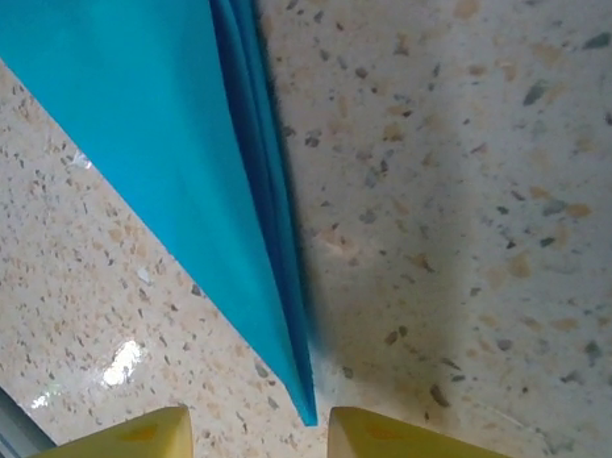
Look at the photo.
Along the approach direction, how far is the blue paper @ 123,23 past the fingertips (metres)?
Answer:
The remaining forward travel before the fingers are even with the blue paper @ 123,23 is 0.046 m.
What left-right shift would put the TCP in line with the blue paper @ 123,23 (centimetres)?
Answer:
The off-center distance of the blue paper @ 123,23 from the gripper centerline is 2.8 cm left.
